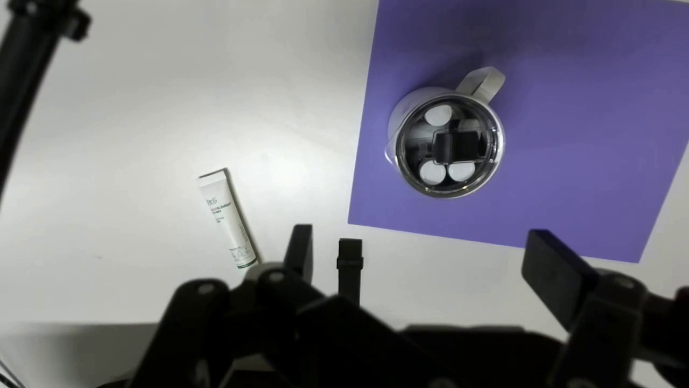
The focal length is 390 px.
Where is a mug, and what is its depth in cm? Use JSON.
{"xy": [445, 130], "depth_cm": 31.6}
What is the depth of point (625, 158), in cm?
40.8
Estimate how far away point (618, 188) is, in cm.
41.8
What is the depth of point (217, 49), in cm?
38.9
